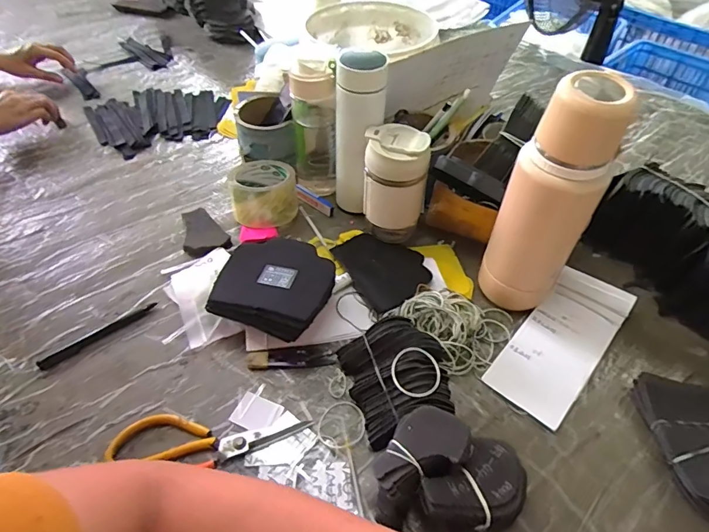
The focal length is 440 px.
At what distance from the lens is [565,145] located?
407 millimetres

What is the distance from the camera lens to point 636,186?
0.570 meters

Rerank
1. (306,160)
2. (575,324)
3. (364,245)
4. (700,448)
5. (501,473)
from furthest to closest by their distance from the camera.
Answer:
(306,160)
(364,245)
(575,324)
(700,448)
(501,473)

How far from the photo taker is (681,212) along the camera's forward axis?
542mm

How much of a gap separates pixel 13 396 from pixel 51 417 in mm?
55

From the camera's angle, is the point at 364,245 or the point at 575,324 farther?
the point at 364,245

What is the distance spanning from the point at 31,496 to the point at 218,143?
2.281 ft

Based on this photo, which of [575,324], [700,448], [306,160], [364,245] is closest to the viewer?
[700,448]

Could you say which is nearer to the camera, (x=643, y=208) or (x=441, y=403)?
(x=441, y=403)

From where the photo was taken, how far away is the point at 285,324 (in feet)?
1.572

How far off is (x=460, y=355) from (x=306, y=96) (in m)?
0.407

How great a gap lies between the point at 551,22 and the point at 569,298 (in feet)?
2.820

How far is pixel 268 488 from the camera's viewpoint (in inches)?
11.04

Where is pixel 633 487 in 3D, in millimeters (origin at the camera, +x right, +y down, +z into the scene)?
(271, 216, 427)

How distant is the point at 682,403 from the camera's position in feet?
1.506

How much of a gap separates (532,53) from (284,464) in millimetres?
1072

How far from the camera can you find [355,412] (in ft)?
1.556

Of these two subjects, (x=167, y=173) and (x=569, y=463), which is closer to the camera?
(x=569, y=463)

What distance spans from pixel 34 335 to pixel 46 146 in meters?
0.494

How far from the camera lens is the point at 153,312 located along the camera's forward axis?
1.829 feet

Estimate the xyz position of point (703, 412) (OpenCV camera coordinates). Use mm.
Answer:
(360, 151, 453)

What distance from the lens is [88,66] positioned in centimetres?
100.5

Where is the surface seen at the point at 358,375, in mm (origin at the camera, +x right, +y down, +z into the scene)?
(5, 118, 475)
